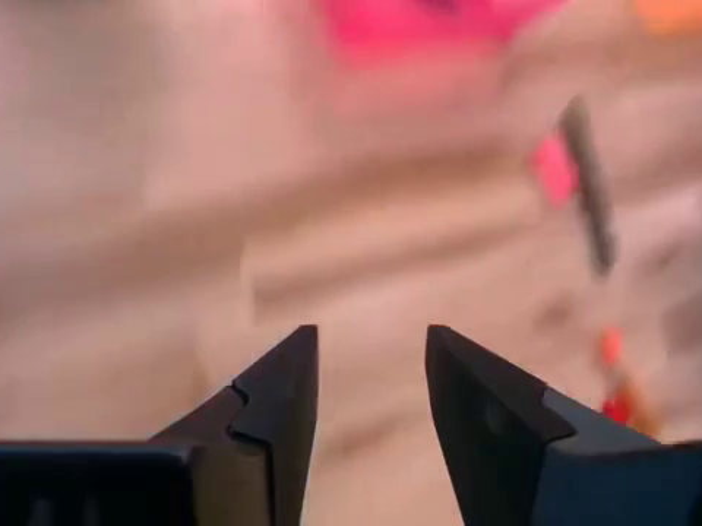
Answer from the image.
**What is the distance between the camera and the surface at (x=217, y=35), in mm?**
Roughly 324mm.

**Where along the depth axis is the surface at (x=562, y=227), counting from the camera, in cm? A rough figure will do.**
Roughly 39cm.

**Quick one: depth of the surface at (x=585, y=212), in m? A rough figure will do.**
Roughly 0.40m.

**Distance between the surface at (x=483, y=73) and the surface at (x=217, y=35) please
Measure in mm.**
Roughly 210mm.

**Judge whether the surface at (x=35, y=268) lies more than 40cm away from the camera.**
No.

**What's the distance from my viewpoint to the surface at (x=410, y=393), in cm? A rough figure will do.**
Roughly 33cm.

